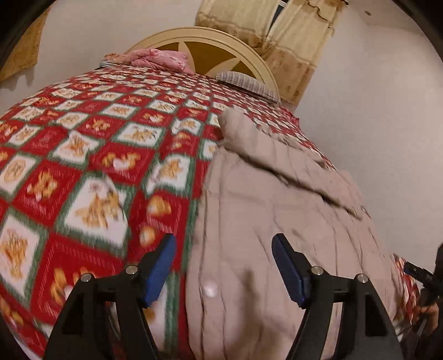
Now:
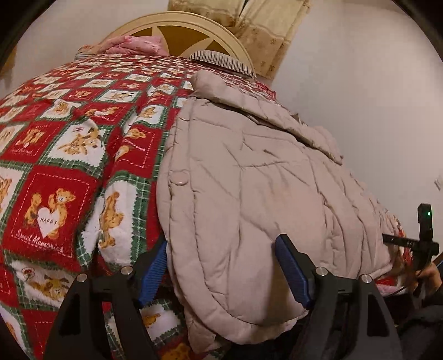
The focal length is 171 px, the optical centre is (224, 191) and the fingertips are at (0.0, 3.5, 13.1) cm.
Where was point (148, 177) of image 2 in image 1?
[177, 269]
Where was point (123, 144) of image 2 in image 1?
[147, 222]
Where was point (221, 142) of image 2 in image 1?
[252, 227]
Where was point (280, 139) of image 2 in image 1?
[309, 211]
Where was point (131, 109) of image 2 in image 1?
[154, 159]
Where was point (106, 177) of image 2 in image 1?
[132, 258]
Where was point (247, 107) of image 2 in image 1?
[279, 166]
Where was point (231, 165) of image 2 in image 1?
[261, 260]
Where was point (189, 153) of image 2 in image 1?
[220, 252]
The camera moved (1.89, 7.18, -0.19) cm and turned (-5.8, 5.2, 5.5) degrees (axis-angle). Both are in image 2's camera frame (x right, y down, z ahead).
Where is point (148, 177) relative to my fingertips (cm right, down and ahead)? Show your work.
In image 1: (177, 269)
Lens distortion: too large to triangulate
Depth by eye ~ 13.7 cm
Right of the camera ~ -6.5 cm
Down from the camera ~ -1.2 cm
From the fingertips = (right, down, depth) - fingertips = (-6.5, -1.2, 13.7) - (0.0, 3.5, 13.1) = (-6.5, -4.7, 0.6) cm
Between the fingers? no
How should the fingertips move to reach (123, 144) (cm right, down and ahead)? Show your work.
In image 1: (147, 222)
Lens distortion: too large to triangulate
Depth by eye ~ 15.2 cm
Right of the camera ~ -10.6 cm
Down from the camera ~ -4.9 cm
From the fingertips = (right, down, depth) - fingertips = (-10.6, -4.9, 15.2) - (0.0, 3.5, 13.1) = (-10.6, -8.4, 2.1) cm
Between the fingers? no
